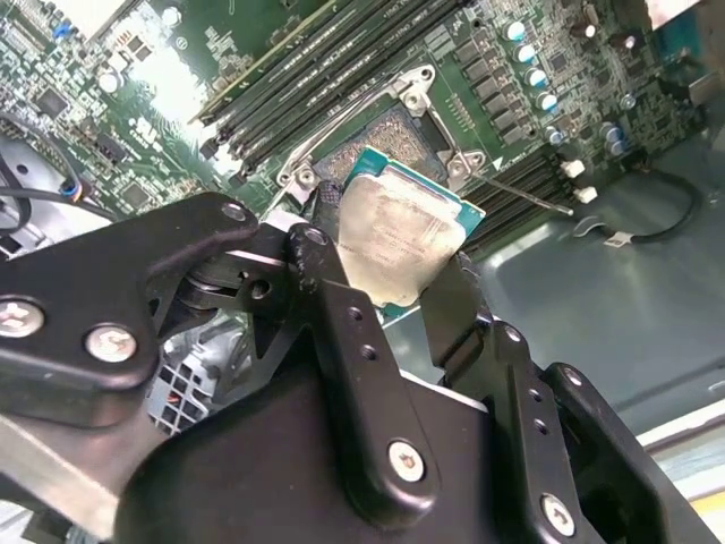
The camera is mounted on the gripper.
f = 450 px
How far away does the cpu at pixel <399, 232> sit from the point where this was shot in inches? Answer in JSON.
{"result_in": 5.7}
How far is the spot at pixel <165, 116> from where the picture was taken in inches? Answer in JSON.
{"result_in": 9.1}
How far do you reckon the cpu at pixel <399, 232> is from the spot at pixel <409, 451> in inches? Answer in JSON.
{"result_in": 3.5}
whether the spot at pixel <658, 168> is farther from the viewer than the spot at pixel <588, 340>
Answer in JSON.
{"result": true}
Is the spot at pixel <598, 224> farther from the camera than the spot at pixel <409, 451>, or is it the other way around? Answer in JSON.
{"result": "spot at pixel <598, 224>"}
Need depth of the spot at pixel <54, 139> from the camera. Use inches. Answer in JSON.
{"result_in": 9.3}
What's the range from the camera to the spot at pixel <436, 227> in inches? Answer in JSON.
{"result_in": 5.6}
